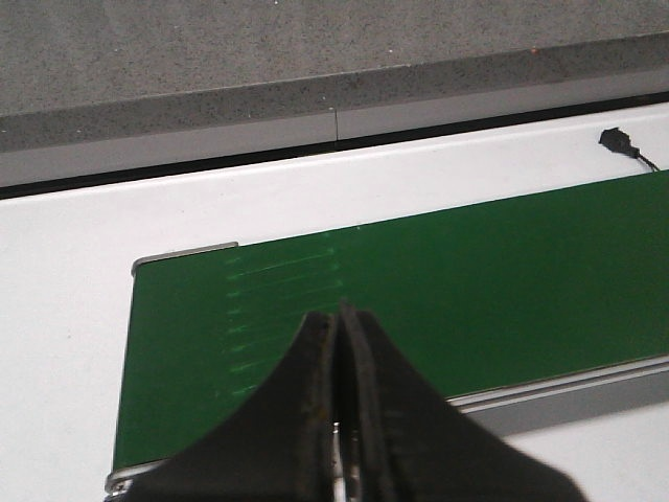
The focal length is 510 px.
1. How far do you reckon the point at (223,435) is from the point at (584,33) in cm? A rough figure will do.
57 cm.
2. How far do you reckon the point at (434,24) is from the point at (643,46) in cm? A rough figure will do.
21 cm.
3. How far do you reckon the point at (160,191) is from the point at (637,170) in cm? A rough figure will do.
48 cm.
